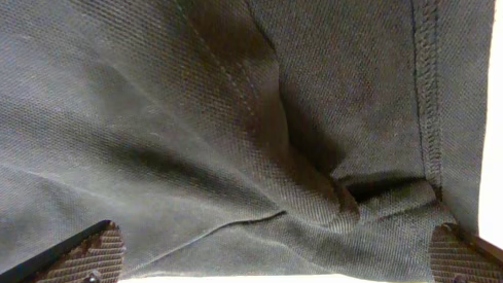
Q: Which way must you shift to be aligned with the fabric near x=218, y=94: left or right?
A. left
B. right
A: A.
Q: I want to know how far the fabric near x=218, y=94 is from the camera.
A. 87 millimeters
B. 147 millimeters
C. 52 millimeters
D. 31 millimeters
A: A.
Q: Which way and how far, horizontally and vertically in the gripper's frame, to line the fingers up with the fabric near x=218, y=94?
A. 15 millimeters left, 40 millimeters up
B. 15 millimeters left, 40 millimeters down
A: A.
